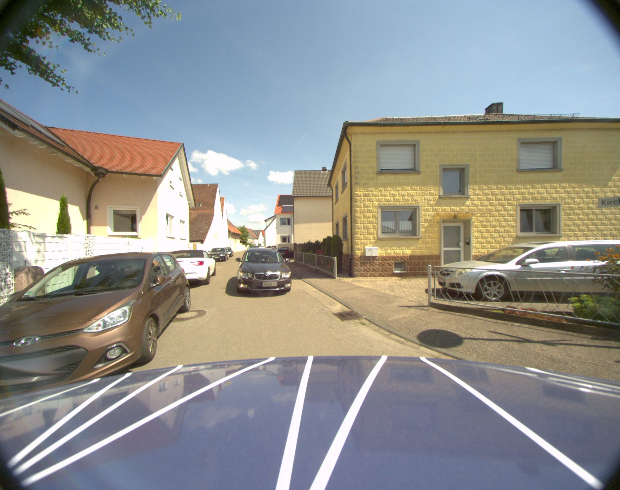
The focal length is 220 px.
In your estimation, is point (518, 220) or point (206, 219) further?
point (206, 219)

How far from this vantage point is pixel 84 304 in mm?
2875

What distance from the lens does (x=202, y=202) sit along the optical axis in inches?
1168

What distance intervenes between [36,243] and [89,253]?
158cm

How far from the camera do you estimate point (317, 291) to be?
8.11 m

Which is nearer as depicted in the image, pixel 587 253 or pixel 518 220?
pixel 587 253

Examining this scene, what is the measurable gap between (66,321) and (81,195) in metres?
11.1

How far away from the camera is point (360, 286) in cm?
847

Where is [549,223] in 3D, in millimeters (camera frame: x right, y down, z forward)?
(10837, -1070, 9890)

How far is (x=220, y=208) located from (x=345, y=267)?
28603mm

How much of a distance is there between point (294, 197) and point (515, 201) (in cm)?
1680

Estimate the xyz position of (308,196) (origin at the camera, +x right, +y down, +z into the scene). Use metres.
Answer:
(-0.27, -5.14, 22.14)

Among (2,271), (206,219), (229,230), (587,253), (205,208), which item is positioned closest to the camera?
(2,271)

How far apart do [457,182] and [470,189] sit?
160 cm

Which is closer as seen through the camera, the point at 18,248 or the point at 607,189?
the point at 18,248

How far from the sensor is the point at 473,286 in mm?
5471

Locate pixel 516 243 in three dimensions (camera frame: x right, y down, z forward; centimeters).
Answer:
(901, -18, 958)

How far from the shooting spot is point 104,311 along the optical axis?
2.70 m

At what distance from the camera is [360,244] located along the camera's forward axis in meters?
9.63

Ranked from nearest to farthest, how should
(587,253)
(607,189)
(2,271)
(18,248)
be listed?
1. (2,271)
2. (18,248)
3. (587,253)
4. (607,189)

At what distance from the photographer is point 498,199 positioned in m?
9.57

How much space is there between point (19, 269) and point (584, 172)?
1894 cm

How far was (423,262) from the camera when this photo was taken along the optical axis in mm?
9562
